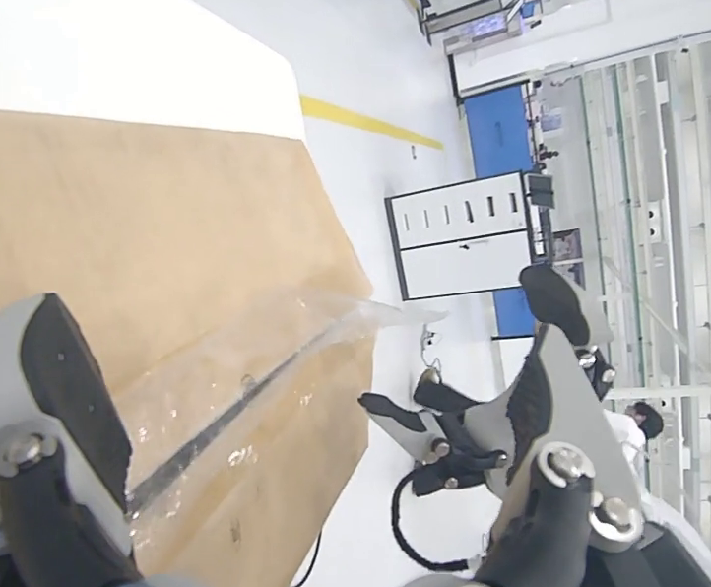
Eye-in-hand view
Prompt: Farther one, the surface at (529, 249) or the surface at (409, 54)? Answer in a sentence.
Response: The surface at (409, 54) lies farther out.

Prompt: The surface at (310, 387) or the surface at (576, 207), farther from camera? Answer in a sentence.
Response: I'd go with the surface at (576, 207).

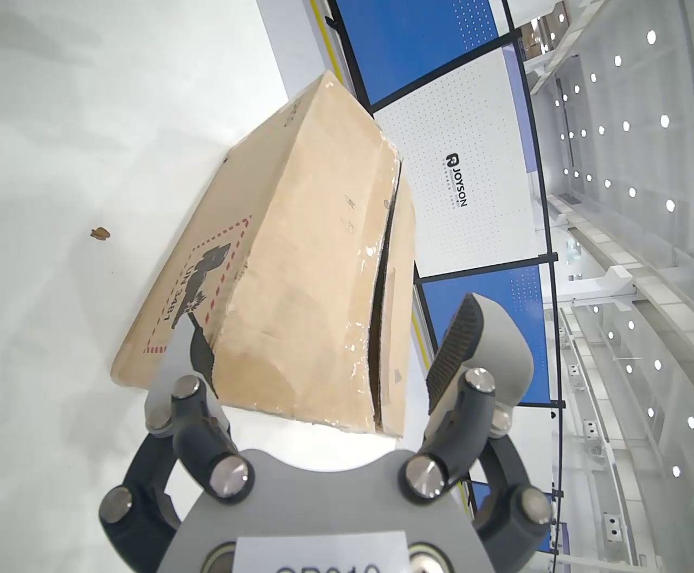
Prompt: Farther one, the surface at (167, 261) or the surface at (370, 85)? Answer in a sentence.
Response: The surface at (370, 85) lies farther out.

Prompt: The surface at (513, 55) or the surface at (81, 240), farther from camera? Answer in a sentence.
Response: I'd go with the surface at (513, 55).

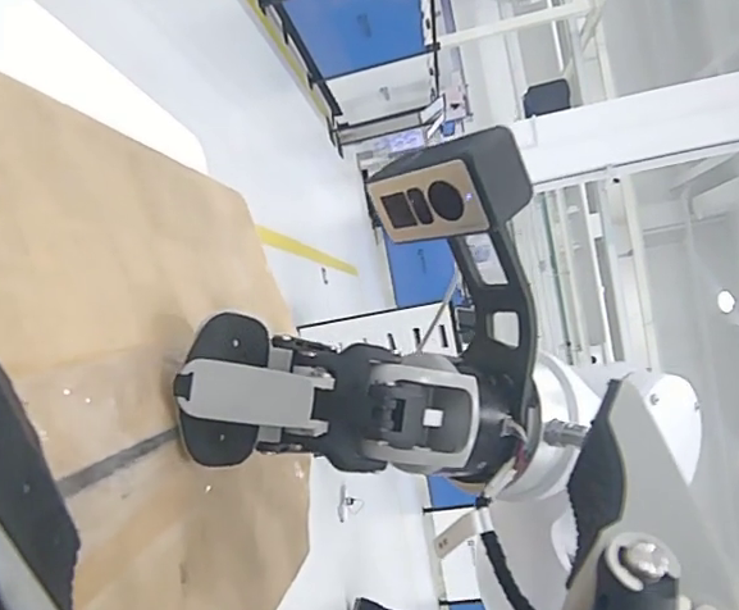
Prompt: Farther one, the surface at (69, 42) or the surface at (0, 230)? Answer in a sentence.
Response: The surface at (69, 42) lies farther out.

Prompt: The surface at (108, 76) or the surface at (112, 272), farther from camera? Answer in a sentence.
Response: I'd go with the surface at (108, 76).

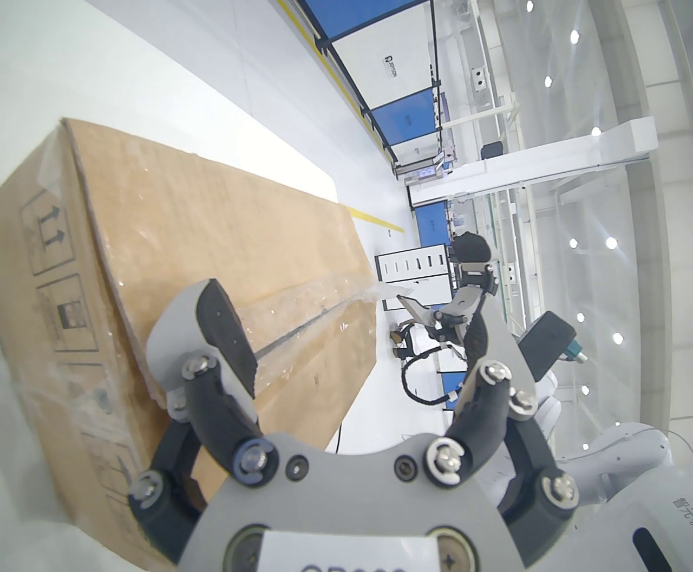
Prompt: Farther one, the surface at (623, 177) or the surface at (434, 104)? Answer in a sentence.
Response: The surface at (623, 177) lies farther out.

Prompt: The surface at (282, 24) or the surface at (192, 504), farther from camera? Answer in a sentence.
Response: I'd go with the surface at (282, 24).

